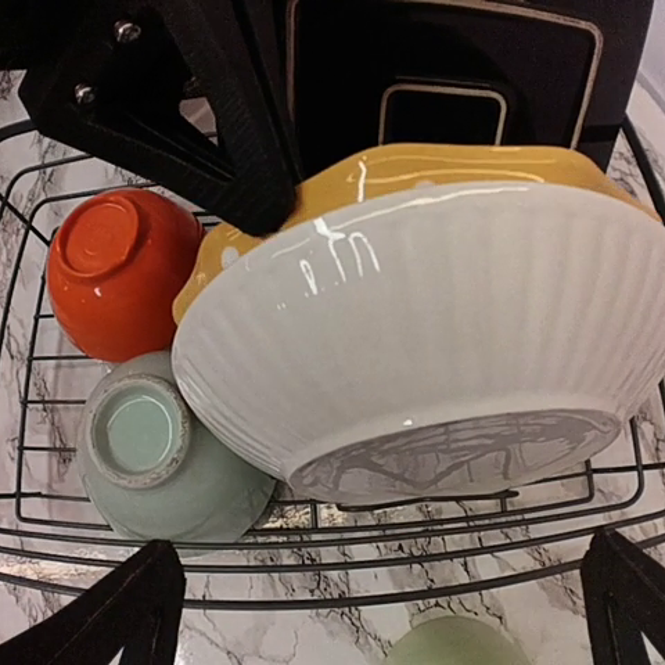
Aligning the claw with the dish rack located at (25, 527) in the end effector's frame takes 23.9 cm left and 13.9 cm down.
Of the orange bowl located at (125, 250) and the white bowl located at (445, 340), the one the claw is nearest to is the white bowl.
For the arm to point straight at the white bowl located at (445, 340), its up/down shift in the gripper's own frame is 3.8 cm up.
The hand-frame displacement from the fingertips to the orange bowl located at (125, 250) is 13.8 cm left, 2.3 cm up and 16.6 cm forward.
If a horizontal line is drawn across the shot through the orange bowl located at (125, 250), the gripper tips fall below it.
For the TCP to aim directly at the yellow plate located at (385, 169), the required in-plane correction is 0.0 cm left and 7.3 cm up.
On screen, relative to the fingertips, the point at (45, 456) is higher.
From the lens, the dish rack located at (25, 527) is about 24.1 cm away.
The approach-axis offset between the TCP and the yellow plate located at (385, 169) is 4.8 cm.
